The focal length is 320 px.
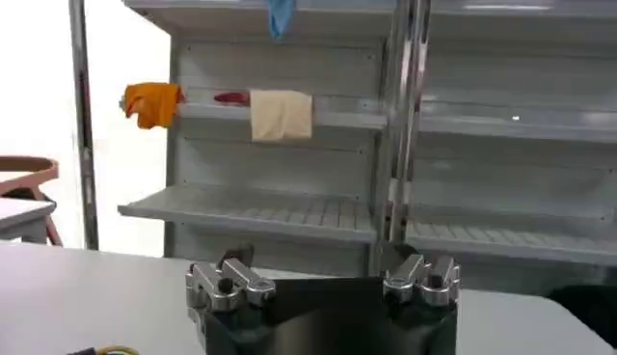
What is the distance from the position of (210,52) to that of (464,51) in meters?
1.04

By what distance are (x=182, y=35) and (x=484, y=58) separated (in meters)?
1.25

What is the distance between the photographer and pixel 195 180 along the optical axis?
145.4 cm

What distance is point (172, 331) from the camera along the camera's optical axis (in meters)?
0.41

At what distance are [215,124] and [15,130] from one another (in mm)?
1396

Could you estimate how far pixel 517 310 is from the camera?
511 mm

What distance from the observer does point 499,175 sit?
4.242ft

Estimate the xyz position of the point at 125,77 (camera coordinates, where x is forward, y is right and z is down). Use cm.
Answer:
(168.8, -99.5, -56.4)

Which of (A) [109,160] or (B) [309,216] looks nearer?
(B) [309,216]

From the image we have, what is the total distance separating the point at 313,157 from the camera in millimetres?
1377

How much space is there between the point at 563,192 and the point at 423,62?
0.93m

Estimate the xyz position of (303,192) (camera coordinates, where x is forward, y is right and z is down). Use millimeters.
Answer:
(1412, -40, 39)

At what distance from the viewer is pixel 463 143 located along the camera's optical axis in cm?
128.9

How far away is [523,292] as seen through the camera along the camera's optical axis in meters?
1.33

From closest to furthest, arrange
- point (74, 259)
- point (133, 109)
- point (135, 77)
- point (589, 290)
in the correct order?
1. point (74, 259)
2. point (133, 109)
3. point (589, 290)
4. point (135, 77)

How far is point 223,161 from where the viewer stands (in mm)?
1423

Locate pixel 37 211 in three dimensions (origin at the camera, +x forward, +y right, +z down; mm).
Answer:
(844, -736, 75)

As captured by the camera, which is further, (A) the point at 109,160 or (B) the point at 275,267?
(A) the point at 109,160

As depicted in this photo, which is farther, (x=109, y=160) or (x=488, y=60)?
(x=109, y=160)

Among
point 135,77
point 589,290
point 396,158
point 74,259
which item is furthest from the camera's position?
point 135,77

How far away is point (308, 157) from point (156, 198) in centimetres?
62.8

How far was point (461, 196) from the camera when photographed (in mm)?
1326

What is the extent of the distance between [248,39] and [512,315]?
130.9 cm
